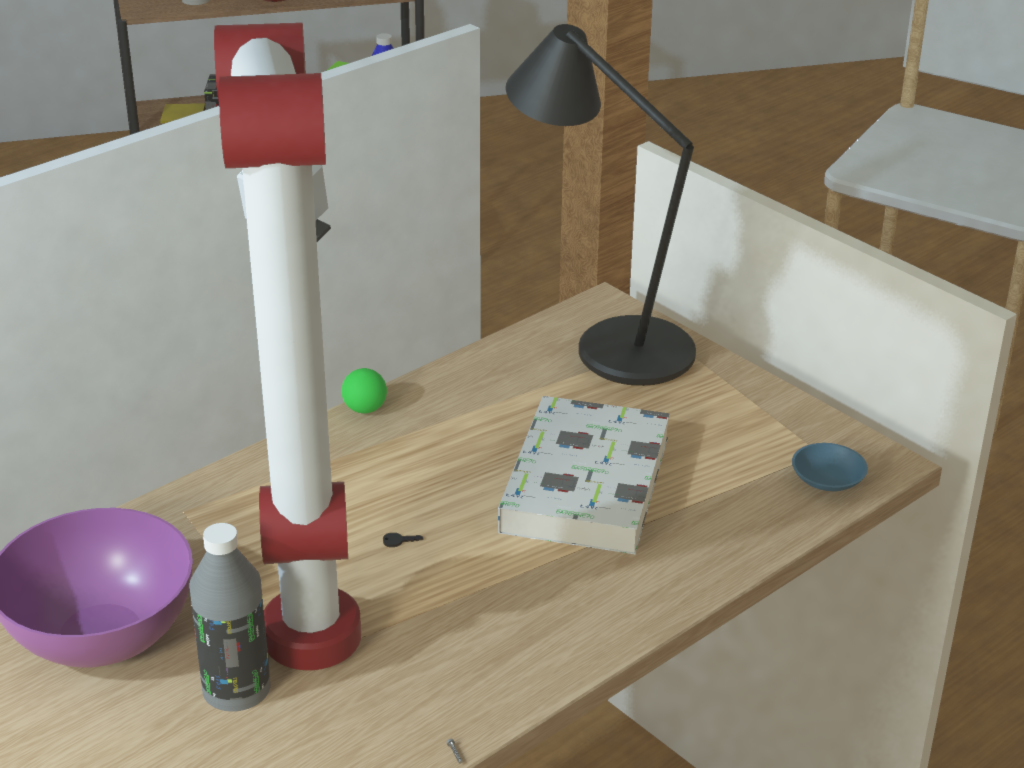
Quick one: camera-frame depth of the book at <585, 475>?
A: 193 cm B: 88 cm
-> A
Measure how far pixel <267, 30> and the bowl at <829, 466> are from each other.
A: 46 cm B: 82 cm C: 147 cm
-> B
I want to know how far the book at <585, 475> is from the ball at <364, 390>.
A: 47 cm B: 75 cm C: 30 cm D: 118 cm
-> C
